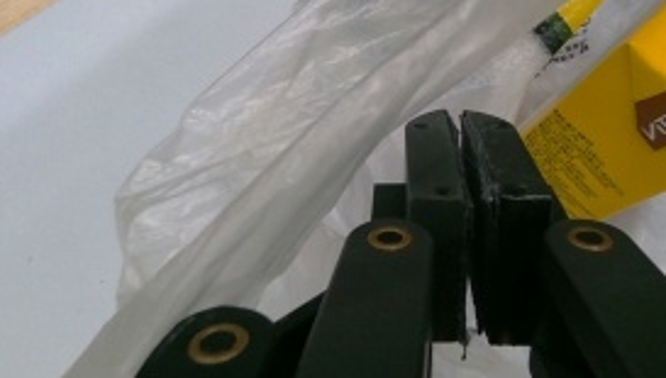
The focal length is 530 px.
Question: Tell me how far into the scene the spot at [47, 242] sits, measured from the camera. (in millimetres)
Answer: 204 millimetres

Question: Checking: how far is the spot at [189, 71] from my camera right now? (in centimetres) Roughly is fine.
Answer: 23 centimetres

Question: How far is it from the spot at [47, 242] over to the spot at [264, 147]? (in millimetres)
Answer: 82 millimetres

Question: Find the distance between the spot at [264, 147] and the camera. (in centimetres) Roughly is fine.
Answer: 21 centimetres

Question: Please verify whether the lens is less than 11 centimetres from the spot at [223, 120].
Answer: No

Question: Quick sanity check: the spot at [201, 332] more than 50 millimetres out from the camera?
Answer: Yes

